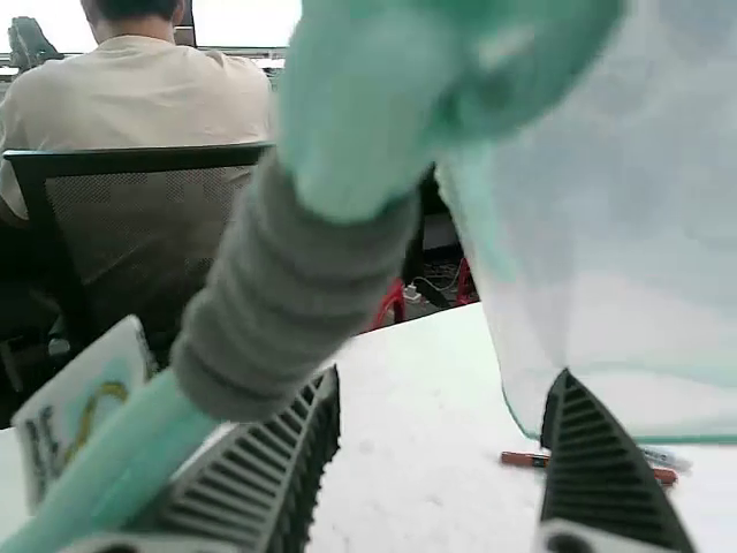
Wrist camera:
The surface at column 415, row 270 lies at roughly 246.0 cm from the camera.
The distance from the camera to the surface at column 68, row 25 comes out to 197.1 cm.
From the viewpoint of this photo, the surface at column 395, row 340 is 64.6 cm away.
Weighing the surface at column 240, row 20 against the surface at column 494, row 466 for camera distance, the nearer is the surface at column 494, row 466.
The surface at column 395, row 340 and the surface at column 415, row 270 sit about 182.6 cm from each other.
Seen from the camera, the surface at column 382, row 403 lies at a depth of 53.2 cm.
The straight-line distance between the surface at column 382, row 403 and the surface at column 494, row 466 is 12.9 cm.
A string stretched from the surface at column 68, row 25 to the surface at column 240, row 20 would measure 64.4 cm.
